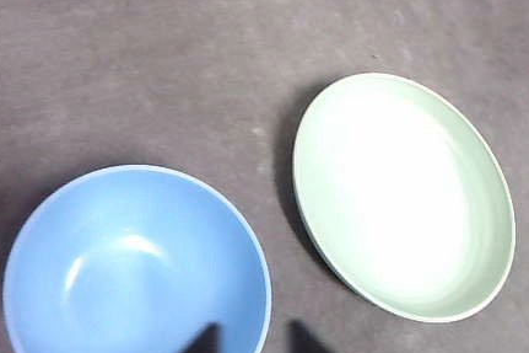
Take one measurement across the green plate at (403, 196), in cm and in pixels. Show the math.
Physical size: about 19.9 cm
Edge pixels: (334, 82), (472, 312)
Size in the image = sqrt((472 - 334)^2 + (312 - 82)^2) = 268 px
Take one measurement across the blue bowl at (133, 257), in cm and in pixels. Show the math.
Physical size: about 13.9 cm
Edge pixels: (4, 314), (267, 266)
Size in the image = sqrt((267 - 4)^2 + (314 - 266)^2) = 267 px
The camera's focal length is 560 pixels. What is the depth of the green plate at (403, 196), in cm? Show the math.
Depth = focal length * physical size / size in the image = 560 * 19.9 / 268 = 41.6 cm
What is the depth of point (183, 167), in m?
0.382
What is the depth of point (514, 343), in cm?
44.4
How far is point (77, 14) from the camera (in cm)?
39.0
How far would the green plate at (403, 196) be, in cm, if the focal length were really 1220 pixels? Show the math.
Depth = focal length * physical size / size in the image = 1220 * 19.9 / 268 = 90.6 cm
